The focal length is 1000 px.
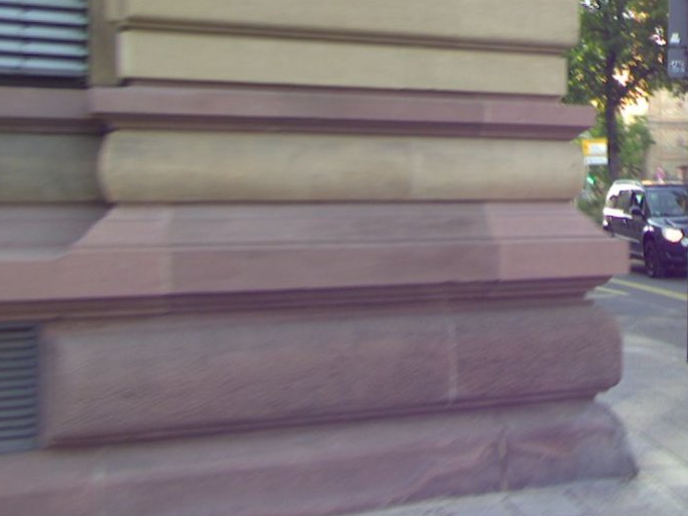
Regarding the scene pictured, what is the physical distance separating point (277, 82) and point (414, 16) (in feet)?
2.27

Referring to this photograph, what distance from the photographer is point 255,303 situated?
458cm

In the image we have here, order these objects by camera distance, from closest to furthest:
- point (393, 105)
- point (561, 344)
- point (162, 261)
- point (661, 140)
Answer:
1. point (162, 261)
2. point (393, 105)
3. point (561, 344)
4. point (661, 140)

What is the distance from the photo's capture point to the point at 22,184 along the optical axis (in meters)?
4.73

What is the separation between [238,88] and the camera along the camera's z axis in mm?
4478

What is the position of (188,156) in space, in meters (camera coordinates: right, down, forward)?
(-0.63, -0.42, 4.48)

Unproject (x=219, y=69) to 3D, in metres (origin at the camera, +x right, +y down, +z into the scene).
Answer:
(-0.52, -0.80, 4.57)

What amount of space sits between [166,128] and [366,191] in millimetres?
890

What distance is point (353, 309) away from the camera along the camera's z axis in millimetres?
4574

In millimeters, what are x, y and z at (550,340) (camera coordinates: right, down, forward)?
(1796, 703, 8665)

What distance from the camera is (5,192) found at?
15.6 feet

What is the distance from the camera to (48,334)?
438 centimetres

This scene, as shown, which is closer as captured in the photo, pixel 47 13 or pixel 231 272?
pixel 231 272

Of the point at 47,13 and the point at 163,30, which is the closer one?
the point at 163,30

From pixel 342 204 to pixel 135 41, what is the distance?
1.09 meters

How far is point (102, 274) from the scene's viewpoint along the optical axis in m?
4.29

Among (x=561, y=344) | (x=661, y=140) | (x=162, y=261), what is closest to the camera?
(x=162, y=261)

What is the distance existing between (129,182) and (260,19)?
0.88 meters

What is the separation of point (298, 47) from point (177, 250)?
3.37 ft

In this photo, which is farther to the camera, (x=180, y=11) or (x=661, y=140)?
(x=661, y=140)

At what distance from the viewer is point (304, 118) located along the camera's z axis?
182 inches

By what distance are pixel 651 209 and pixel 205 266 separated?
47.3 feet

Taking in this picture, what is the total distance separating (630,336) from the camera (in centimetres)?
931
